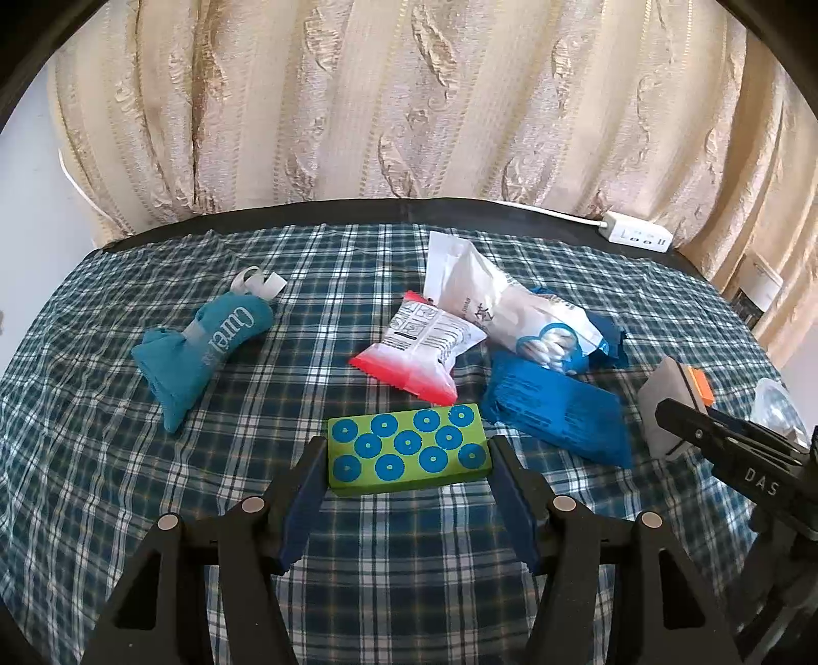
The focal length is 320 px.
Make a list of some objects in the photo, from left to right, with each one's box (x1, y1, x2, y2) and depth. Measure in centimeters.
- teal rolled towel: [131, 292, 272, 433]; 14.5 cm
- red white snack package: [349, 291, 486, 406]; 17.8 cm
- white plastic food bag: [423, 231, 608, 374]; 16.9 cm
- blue snack package: [480, 348, 632, 469]; 15.9 cm
- white power strip: [599, 212, 673, 253]; 38.5 cm

